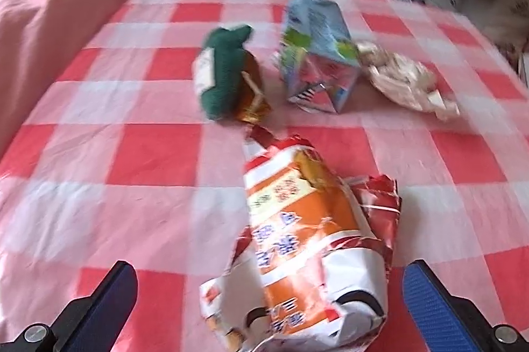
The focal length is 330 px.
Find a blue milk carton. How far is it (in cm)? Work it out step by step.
Position in the image: (316, 59)
Endpoints: (279, 46), (361, 59)
Size in pixels = sqrt((361 - 279)^2 + (59 - 46)^2) = 83 px
Actual size: about 5.9 cm
Depth = focal length * actual size / size in pixels = 330 * 5.9 / 83 = 23.5 cm
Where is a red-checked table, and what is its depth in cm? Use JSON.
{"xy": [513, 209], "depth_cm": 18.7}
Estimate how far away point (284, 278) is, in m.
0.142
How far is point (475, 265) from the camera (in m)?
0.160
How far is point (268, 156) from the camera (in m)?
0.179
